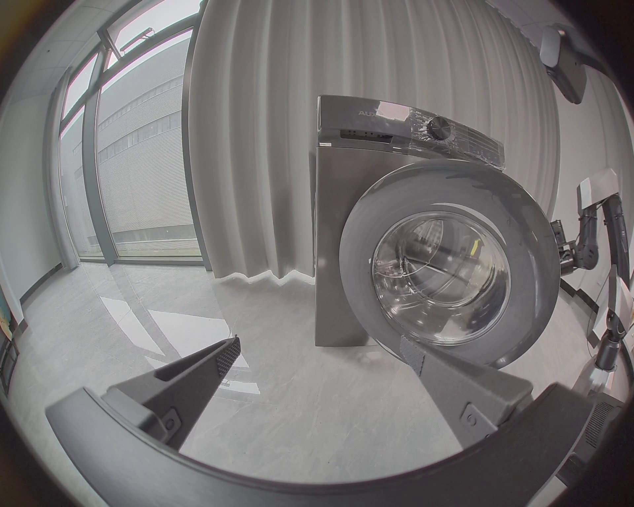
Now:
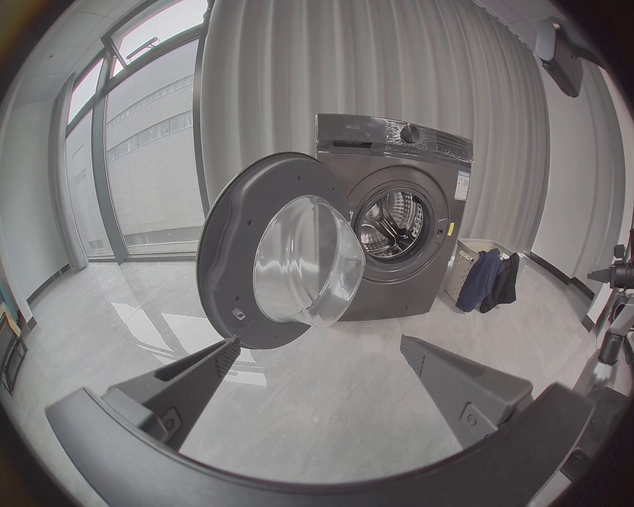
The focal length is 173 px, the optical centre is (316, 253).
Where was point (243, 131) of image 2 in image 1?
[234, 124]
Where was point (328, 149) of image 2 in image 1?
[333, 141]
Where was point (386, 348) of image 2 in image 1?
[392, 380]
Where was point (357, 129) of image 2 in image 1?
[373, 117]
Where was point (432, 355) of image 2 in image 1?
on the gripper
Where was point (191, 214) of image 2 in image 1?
[179, 216]
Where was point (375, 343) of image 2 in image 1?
[380, 374]
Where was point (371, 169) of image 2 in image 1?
[390, 170]
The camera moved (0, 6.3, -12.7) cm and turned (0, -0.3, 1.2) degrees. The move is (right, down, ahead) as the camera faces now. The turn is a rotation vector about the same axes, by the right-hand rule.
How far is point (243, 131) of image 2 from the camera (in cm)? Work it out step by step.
In image 1: (234, 124)
Lens distortion: too large to triangulate
Depth ≈ 81.3 cm
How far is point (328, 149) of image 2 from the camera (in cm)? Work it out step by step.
In image 1: (333, 141)
Lens distortion: too large to triangulate
Depth ≈ 46.3 cm
